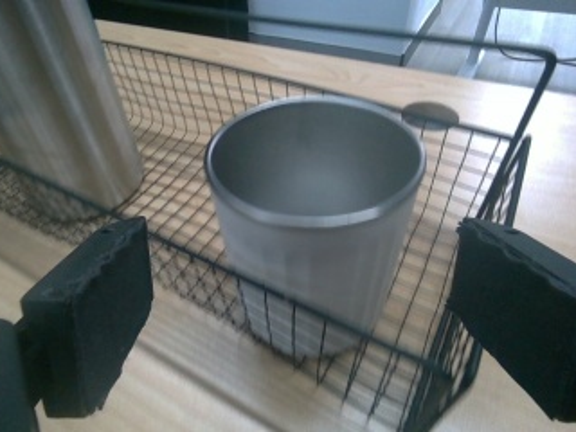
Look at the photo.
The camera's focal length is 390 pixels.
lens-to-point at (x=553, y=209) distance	11in.
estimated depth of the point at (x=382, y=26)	67in.
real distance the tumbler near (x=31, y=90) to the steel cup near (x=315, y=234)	8in.
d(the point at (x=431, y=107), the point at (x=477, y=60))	64in.
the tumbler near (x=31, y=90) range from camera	8in.
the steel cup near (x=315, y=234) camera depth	5in.
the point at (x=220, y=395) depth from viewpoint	8in.
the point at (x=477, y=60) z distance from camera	68in.
